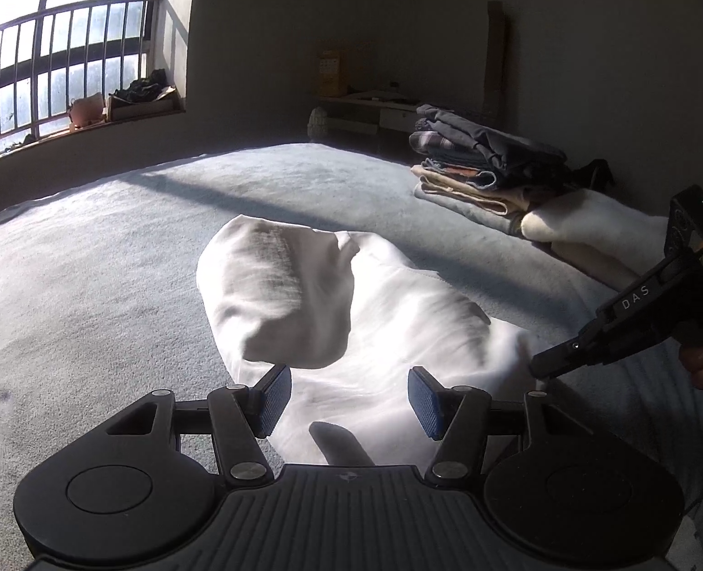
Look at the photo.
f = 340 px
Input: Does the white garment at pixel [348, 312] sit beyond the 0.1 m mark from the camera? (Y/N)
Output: Y
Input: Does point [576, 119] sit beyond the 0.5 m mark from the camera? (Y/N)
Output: Y
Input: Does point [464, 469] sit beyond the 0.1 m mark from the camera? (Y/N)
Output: N
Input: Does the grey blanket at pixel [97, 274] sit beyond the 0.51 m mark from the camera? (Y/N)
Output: N
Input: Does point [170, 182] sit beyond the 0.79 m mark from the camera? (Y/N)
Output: N
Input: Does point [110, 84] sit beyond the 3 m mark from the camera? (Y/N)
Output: N
